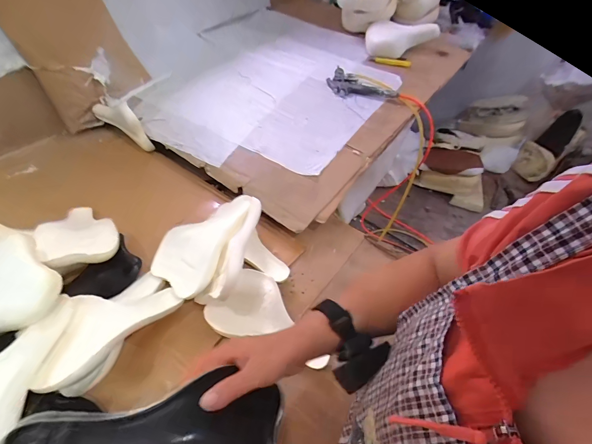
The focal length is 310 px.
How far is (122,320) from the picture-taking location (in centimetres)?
55.2

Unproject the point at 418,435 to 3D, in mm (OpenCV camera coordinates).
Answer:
(87, 151, 221)

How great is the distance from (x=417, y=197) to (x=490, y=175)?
19.42 inches

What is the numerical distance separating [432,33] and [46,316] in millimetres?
1272

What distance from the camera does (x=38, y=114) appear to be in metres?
0.937

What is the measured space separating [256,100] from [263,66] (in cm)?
28.3

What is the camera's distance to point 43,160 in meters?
0.894

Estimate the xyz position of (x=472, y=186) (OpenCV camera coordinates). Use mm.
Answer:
(964, -193, 1708)

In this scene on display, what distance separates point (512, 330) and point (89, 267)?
2.197 feet

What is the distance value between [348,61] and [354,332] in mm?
986

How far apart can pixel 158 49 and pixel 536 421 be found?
1.635 meters

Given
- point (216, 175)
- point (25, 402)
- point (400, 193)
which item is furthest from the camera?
point (400, 193)

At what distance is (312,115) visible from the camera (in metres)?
0.924

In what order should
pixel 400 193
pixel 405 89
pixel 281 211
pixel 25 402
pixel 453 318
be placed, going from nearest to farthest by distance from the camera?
1. pixel 453 318
2. pixel 25 402
3. pixel 281 211
4. pixel 405 89
5. pixel 400 193

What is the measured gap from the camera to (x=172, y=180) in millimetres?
811

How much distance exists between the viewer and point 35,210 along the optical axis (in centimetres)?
78.4

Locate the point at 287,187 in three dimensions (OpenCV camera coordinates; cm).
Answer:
(-2.0, -8.4, 74.9)

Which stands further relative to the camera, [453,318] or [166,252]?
[166,252]

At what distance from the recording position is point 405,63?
1078 mm

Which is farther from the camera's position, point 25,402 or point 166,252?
point 166,252

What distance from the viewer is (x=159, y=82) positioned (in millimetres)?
1540

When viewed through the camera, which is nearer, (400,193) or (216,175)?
(216,175)

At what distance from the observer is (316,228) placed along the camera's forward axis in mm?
759
